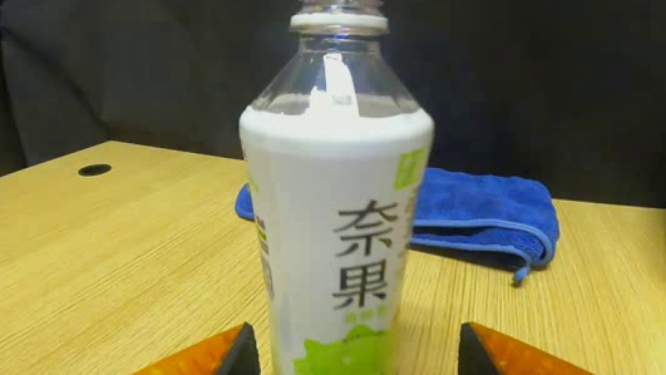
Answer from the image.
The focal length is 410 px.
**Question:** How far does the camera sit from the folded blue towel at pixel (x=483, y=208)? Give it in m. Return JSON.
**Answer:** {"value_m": 0.320}

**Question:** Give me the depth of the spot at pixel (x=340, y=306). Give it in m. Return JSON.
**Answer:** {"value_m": 0.111}

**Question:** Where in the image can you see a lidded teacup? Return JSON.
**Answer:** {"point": null}

